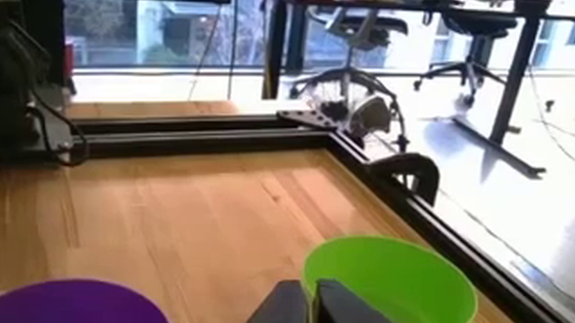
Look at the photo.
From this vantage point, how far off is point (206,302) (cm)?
42.2 cm
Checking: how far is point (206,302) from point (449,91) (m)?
4.064 m
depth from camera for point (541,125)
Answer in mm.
3823 mm
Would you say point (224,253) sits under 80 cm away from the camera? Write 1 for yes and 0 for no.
1
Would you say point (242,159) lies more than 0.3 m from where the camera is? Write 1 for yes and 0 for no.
1
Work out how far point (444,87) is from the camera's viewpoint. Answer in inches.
168.5 in
